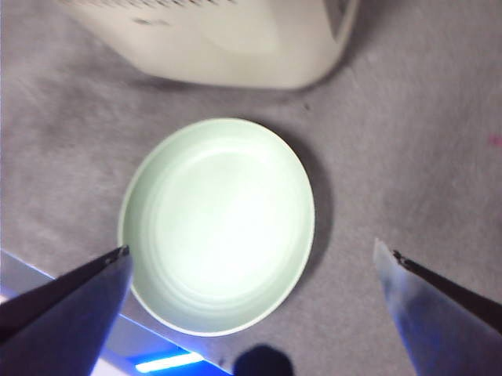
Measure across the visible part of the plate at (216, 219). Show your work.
Actual size: about 20.3 cm
Edges: (189, 125), (246, 327)
Size in pixels = sqrt((246 - 189)^2 + (327 - 125)^2) = 210 px
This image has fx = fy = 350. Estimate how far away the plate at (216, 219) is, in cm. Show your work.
Depth = focal length * actual size / size in pixels = 350 * 20.3 / 210 = 33.8 cm
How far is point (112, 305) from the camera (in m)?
0.106
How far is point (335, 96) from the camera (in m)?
0.337
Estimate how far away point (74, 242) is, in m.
0.409
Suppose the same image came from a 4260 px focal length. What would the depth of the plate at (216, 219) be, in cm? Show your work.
Depth = focal length * actual size / size in pixels = 4260 * 20.3 / 210 = 411.8 cm
